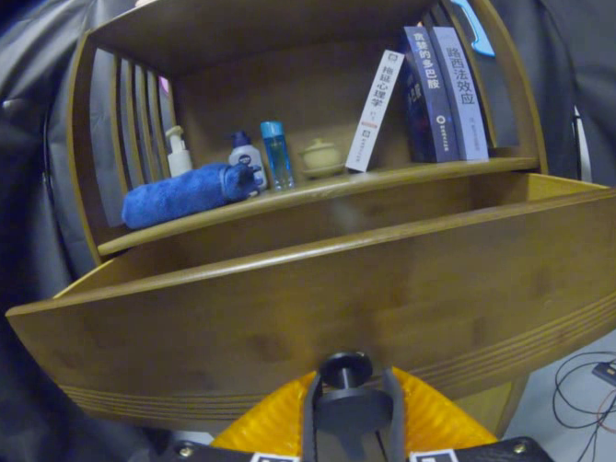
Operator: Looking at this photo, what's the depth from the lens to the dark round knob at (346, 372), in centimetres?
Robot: Roughly 13.4 cm from the viewpoint.
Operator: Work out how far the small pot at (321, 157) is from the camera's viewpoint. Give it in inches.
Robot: It's roughly 20.2 in from the lens.
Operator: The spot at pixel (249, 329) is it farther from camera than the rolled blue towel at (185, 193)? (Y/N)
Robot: N
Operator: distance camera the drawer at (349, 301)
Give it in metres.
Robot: About 0.137 m.
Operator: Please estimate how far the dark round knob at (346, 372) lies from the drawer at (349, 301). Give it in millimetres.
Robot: They're about 42 mm apart.
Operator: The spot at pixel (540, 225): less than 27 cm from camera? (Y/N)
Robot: Y
